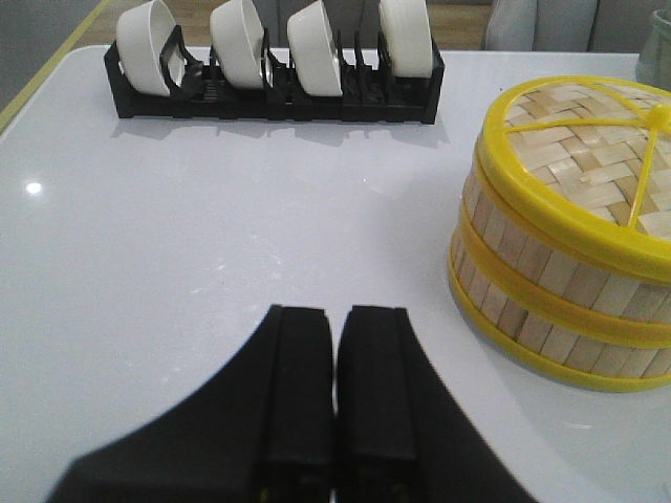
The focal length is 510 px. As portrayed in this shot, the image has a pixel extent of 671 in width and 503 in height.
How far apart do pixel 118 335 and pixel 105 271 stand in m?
0.076

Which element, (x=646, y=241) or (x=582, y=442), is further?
(x=582, y=442)

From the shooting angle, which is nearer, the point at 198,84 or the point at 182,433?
the point at 182,433

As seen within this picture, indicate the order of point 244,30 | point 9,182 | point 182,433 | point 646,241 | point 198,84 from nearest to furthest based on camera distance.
point 182,433
point 646,241
point 9,182
point 244,30
point 198,84

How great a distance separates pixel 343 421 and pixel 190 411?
0.078 ft

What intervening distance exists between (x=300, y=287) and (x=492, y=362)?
0.170 m

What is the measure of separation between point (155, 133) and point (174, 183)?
110 millimetres

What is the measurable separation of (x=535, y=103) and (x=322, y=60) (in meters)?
0.294

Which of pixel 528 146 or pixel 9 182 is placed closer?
pixel 528 146

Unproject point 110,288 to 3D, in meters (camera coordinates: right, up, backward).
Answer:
(-0.193, -0.052, -0.443)

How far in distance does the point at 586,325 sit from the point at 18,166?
0.579m

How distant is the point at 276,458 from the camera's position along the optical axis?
0.072m

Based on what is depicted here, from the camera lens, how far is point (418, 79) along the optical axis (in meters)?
0.665

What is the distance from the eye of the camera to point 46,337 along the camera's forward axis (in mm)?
403

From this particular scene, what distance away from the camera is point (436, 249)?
498 mm

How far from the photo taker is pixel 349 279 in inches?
18.25

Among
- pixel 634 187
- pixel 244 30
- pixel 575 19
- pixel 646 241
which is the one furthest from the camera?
pixel 575 19

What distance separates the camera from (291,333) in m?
0.100

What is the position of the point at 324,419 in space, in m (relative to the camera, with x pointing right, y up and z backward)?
(-0.002, -0.029, -0.079)

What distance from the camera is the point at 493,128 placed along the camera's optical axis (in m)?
0.384

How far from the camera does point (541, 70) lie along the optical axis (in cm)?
81.1

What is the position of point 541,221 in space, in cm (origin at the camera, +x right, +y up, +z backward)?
(13.2, 0.4, -33.2)

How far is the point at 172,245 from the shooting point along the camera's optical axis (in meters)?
0.486
